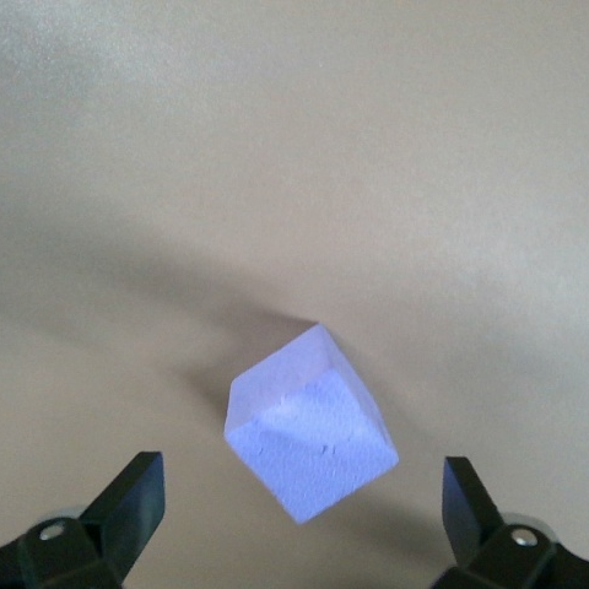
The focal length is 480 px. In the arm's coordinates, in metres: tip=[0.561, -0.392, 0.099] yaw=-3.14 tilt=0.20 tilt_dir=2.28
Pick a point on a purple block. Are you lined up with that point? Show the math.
Purple block: at (307, 428)
Where the gripper would land: (297, 421)
Error right in the picture ≈ 0.004 m
Error up in the picture ≈ -0.005 m
Picture right, in the arm's axes = (cos(yaw), sin(yaw)) = (cos(-3.14), sin(-3.14)) = (-1.000, -0.002)
Picture up, in the arm's axes = (-sin(yaw), cos(yaw)) = (0.002, -1.000)
Move = error right × picture right + error up × picture up = 0.004 × (-1.000, -0.002) + (-0.005) × (0.002, -1.000) = (-0.004, 0.005) m
Target = tip + move = (0.561, -0.392) + (-0.004, 0.005) = (0.557, -0.387) m
Length of the move = √((-0.004)² + 0.005²) = 0.006 m
Lined up (within 0.02 m)? 0.006 < 0.02, so yes
